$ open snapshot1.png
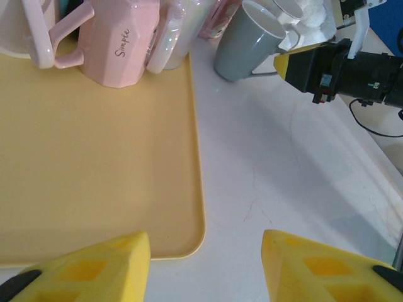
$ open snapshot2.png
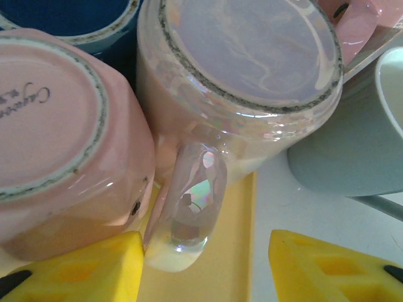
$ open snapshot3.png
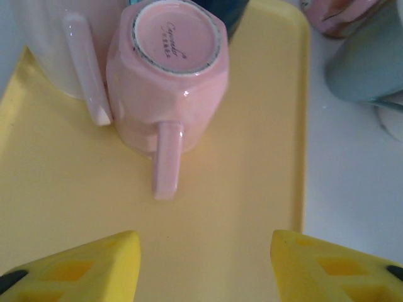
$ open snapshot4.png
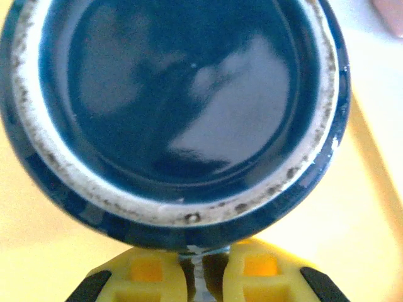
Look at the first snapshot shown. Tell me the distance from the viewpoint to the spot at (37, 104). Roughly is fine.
Close to 252 millimetres.
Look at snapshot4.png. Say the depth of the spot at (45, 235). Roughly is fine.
Maybe 130 millimetres.
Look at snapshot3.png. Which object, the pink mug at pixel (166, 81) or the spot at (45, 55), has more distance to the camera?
The more distant is the spot at (45, 55).
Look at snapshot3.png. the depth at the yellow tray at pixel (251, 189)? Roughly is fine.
I'd estimate 236 millimetres.
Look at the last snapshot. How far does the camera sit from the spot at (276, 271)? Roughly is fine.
62 millimetres.
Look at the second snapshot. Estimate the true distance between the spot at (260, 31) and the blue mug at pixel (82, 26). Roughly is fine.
They're about 76 millimetres apart.
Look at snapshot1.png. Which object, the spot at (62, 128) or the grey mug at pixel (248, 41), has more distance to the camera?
The more distant is the grey mug at pixel (248, 41).
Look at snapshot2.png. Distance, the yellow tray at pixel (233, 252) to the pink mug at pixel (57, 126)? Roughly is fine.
It's about 146 millimetres.
